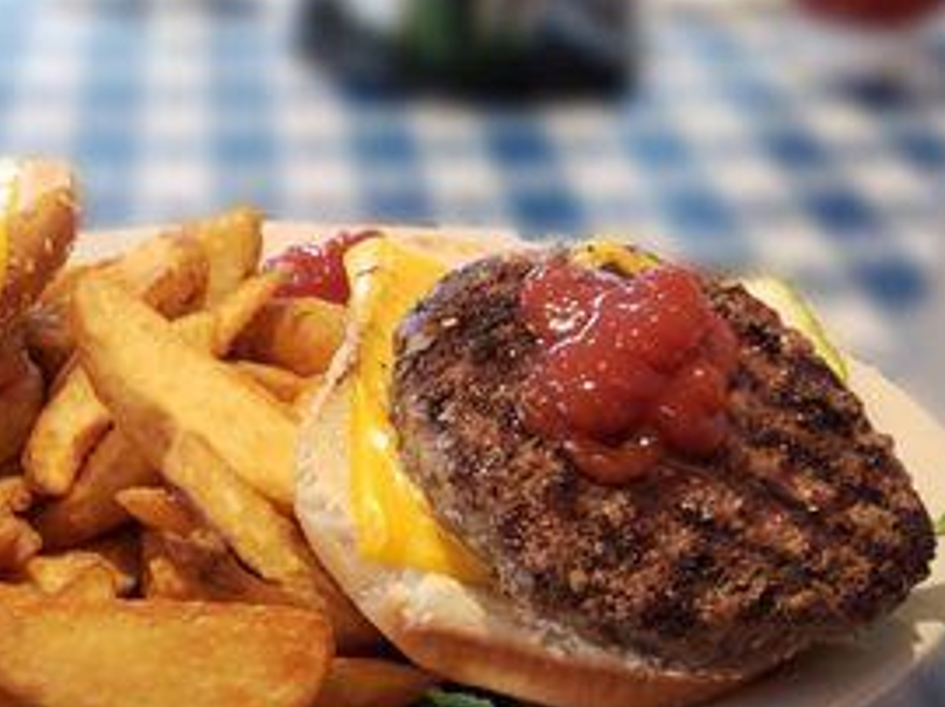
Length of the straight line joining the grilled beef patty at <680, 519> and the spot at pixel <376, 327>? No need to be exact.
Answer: Approximately 0.08 metres.
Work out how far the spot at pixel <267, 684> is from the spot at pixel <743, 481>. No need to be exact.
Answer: Around 0.10 metres, point to point.
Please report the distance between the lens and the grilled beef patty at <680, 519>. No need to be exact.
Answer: Approximately 0.38 metres.
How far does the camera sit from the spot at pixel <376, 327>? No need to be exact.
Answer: It's about 0.43 metres away.
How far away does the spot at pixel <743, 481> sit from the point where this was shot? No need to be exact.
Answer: The spot at pixel <743, 481> sits about 0.39 metres away.
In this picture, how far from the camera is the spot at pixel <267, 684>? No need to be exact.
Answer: That's 0.39 metres.
